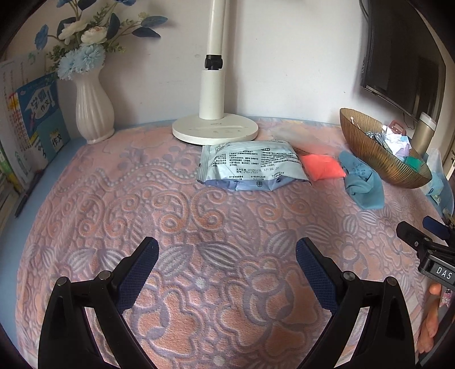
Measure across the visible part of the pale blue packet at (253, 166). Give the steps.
Physical size ≈ 5.7 cm
Edge pixels: (253, 140), (253, 190)
Size in the image = 190 - 140 = 50 px
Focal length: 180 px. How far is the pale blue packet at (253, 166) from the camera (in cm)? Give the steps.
Depth = focal length × physical size / size in the image = 180 × 5.7 / 50 = 20.5 cm
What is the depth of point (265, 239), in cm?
15.5
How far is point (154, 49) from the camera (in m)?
0.256
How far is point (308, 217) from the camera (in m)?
0.175
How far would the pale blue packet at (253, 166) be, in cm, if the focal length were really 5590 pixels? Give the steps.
Depth = focal length × physical size / size in the image = 5590 × 5.7 / 50 = 637.3 cm
